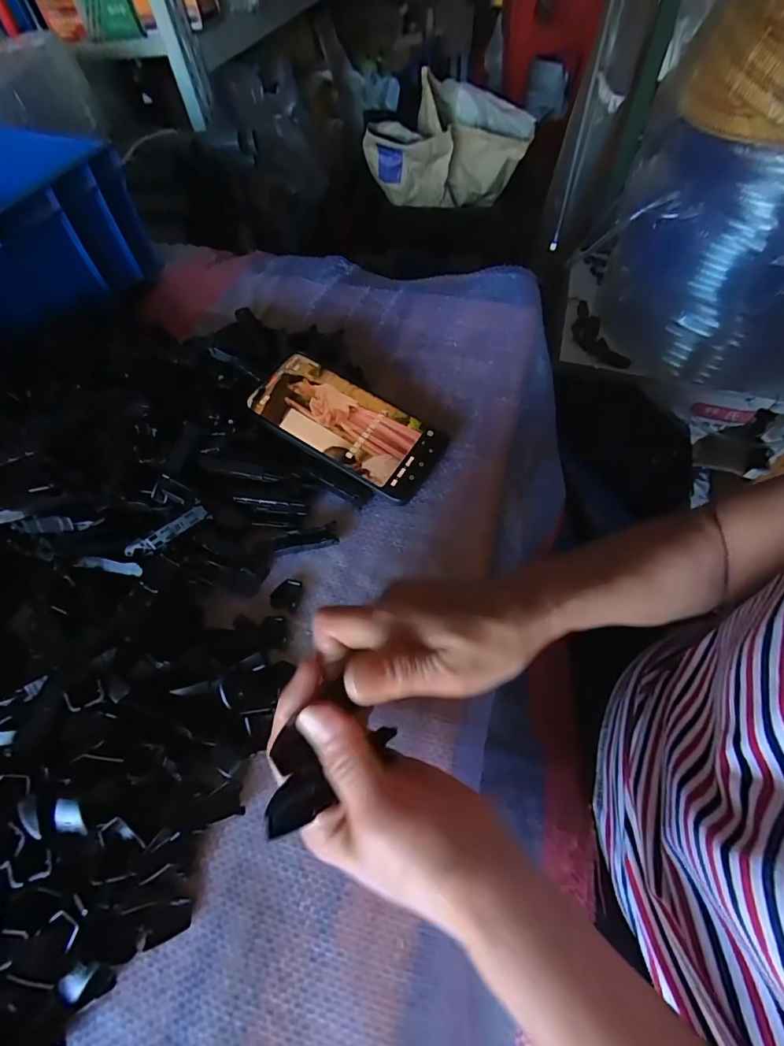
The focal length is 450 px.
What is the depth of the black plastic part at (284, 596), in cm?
32.6
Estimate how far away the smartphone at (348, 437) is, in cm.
37.8
